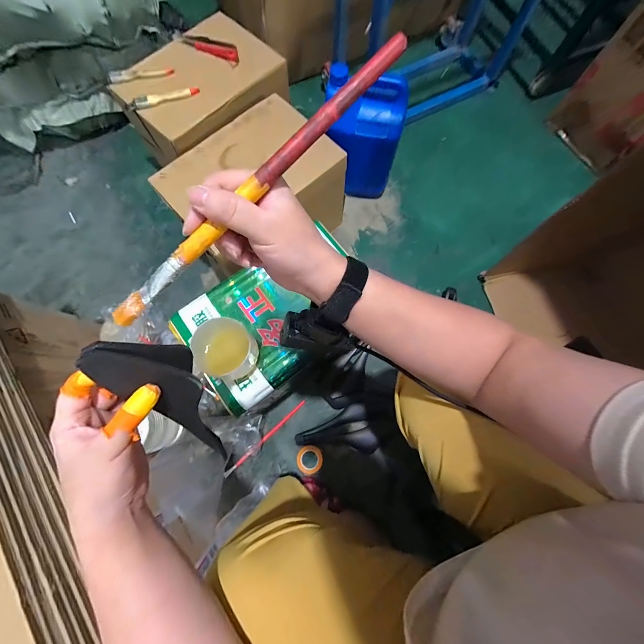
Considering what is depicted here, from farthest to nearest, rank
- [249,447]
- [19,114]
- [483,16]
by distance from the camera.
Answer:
1. [483,16]
2. [19,114]
3. [249,447]

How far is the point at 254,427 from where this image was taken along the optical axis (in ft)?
2.007

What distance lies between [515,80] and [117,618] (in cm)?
157.5

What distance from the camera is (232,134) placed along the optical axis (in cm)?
61.0

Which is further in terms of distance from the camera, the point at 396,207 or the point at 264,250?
the point at 396,207

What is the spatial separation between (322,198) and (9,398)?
2.130ft

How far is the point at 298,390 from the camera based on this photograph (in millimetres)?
711

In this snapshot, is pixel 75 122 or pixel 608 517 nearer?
pixel 608 517

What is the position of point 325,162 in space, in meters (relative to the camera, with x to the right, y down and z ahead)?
(0.007, -0.337, 0.588)

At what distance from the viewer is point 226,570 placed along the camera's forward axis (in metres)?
0.279

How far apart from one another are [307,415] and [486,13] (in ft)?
4.543

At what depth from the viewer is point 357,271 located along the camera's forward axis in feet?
0.791

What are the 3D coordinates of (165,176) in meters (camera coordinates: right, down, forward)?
(-0.329, -0.306, 0.584)

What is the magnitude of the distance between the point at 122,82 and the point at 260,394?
0.770 m

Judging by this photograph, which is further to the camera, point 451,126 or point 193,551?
point 451,126

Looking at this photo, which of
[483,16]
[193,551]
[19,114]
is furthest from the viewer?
[483,16]

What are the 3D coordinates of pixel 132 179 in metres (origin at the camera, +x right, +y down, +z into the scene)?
(-0.598, -0.449, 0.876)

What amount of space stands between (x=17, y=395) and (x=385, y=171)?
34.30 inches

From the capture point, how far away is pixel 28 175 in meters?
0.885

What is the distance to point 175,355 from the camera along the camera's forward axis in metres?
0.280

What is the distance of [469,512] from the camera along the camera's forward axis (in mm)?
351

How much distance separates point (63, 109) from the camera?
2.675ft

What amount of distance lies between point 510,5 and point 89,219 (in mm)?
1427
